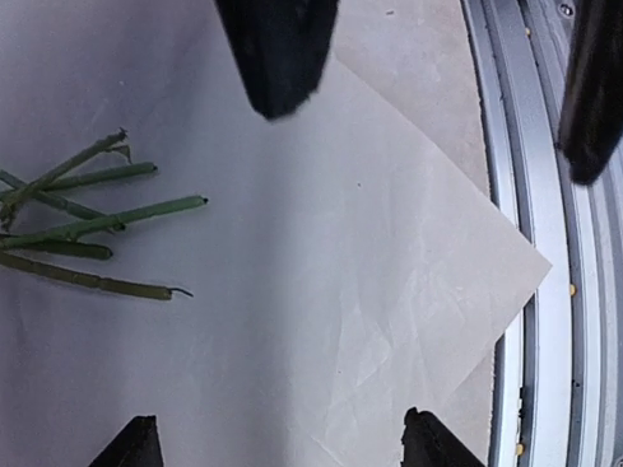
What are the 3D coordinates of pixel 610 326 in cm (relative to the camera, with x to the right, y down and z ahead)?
(15.3, 4.8, 19.2)

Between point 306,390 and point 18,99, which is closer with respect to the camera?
point 306,390

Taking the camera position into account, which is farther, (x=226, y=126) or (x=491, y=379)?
(x=226, y=126)

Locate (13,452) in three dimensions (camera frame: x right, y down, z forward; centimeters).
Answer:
(-13.7, 10.5, 16.1)

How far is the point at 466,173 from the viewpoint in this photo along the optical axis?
0.21 meters

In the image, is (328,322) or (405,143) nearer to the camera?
(328,322)

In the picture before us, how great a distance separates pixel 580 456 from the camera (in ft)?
0.57

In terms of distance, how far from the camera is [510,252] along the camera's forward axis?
0.660 ft

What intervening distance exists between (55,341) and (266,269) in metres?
0.10

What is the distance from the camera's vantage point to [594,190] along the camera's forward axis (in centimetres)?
21.2

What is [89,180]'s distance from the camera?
7.81 inches

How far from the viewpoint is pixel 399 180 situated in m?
0.21

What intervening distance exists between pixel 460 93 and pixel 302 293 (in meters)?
0.14

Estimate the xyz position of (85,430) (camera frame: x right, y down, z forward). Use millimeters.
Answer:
(-97, 88, 168)

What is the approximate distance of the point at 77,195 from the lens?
0.642 ft

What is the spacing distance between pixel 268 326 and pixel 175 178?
0.08 metres

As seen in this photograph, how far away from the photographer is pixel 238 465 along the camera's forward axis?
170mm

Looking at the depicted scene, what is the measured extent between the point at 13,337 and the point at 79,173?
0.09 metres

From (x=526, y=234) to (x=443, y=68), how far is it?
10.0cm

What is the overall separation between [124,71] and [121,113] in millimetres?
28

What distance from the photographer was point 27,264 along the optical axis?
18.4cm

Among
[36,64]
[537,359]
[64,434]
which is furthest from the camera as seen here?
[36,64]

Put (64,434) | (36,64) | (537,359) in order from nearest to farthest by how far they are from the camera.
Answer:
(64,434) < (537,359) < (36,64)
